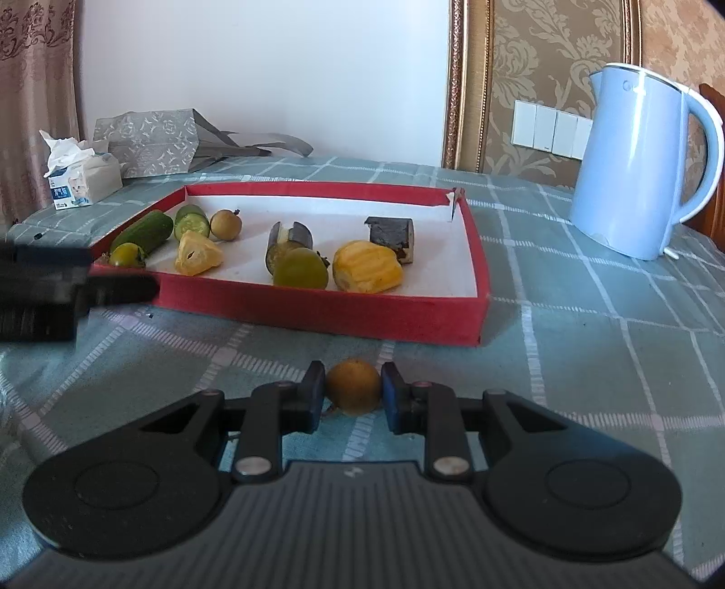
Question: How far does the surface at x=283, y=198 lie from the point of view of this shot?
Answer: 0.355 m.

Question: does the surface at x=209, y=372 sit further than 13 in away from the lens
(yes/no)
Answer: no

